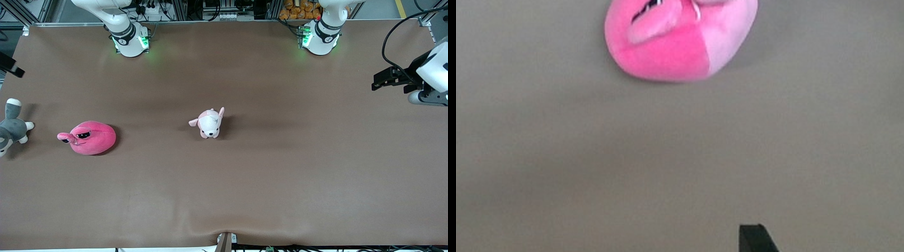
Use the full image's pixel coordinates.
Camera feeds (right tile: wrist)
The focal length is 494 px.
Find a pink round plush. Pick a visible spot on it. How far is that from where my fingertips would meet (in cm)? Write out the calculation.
Where the fingertips would meet: pixel (594, 233), depth ≈ 16.4 cm
Pink round plush: pixel (680, 17), depth ≈ 52.1 cm
Ahead = object depth − fingertip depth = 52.1 − 16.4 = 35.7 cm
Right of the fingertips ≈ 6.7 cm
Down from the fingertips ≈ -9.9 cm
Straight-line distance = √(ahead² + right² + down²) = √(35.7² + 6.7² + (-9.9)²) = 37.6 cm
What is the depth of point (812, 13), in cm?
66.0
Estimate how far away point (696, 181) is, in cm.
70.1
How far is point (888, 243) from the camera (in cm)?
69.2
